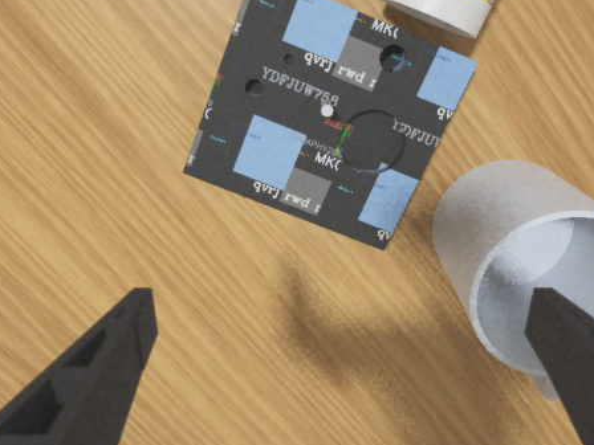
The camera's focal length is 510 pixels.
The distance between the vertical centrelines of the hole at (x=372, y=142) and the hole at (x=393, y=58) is 44 mm.
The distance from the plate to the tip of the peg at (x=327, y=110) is 19 mm.
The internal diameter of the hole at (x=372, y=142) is 35 mm.
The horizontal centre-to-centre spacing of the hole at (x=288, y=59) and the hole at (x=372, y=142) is 62 mm.
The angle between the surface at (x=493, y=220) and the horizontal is 90°.
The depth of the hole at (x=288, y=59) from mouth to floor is 4 mm.
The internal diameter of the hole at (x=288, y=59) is 5 mm.
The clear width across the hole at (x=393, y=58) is 14 mm.
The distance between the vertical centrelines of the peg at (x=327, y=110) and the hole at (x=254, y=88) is 38 mm.
